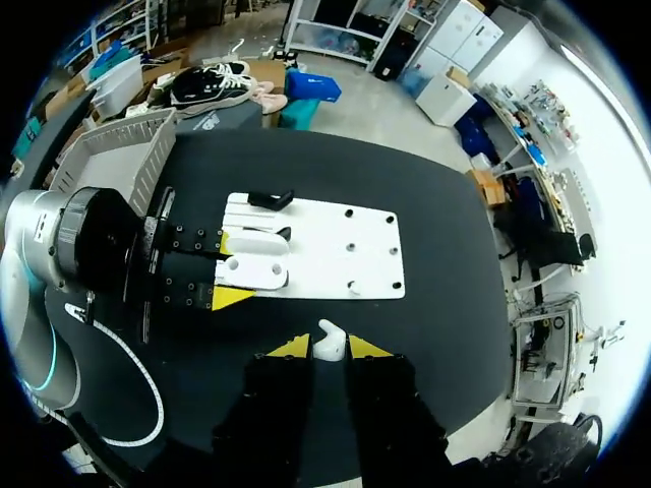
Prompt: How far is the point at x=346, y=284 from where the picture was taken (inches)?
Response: Approx. 12.7 in

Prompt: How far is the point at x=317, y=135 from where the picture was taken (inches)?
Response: Approx. 16.2 in

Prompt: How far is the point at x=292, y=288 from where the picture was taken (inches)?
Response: Approx. 11.7 in

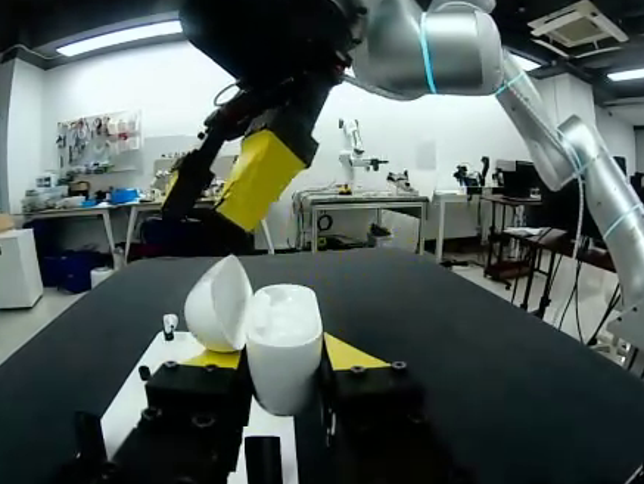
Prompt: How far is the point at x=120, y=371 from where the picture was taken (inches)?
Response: Approx. 10.1 in

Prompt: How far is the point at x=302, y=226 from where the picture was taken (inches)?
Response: Approx. 108.5 in

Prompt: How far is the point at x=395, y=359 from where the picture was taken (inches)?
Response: Approx. 12.4 in

